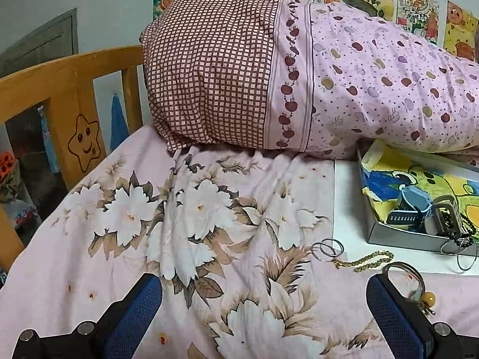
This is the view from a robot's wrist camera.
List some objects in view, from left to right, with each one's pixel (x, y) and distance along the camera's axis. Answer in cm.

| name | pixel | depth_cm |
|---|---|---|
| gold chain bracelet | [360, 265] | 25.6 |
| light blue watch | [413, 203] | 28.9 |

